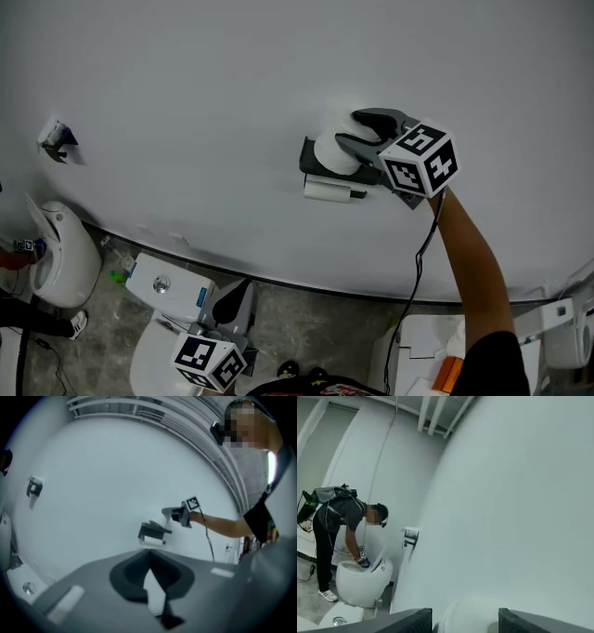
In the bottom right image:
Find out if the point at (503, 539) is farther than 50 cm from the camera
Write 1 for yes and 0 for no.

0

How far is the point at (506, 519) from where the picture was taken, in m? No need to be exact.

About 0.22 m from the camera.

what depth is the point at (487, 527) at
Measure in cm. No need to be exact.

It's roughly 27 cm from the lens.

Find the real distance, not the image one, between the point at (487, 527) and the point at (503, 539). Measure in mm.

Estimated: 61 mm.

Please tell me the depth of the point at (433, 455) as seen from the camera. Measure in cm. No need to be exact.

232 cm, roughly.

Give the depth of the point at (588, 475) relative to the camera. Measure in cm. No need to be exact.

It's 11 cm away.

